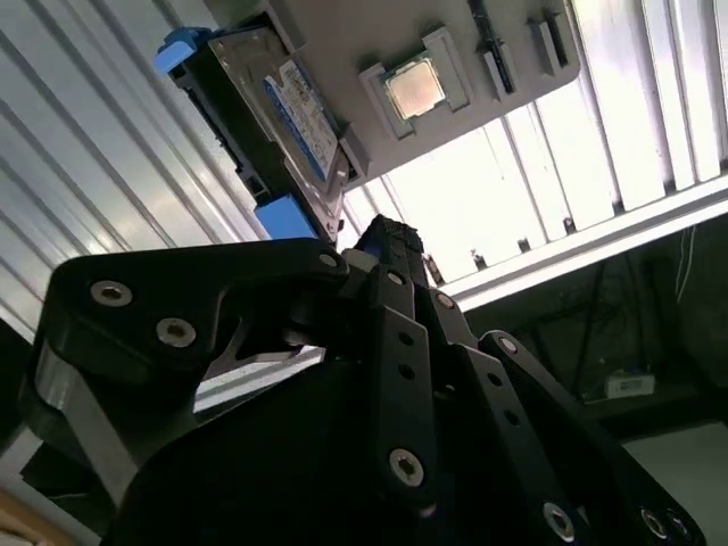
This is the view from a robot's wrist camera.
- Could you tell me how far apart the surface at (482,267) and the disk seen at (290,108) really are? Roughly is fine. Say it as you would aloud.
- Twenty-four centimetres.
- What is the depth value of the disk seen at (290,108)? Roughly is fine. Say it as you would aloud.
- Twenty-four centimetres.
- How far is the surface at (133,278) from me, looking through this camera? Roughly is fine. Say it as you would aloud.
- Eight centimetres.
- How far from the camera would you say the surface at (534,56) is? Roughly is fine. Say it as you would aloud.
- Thirty centimetres.
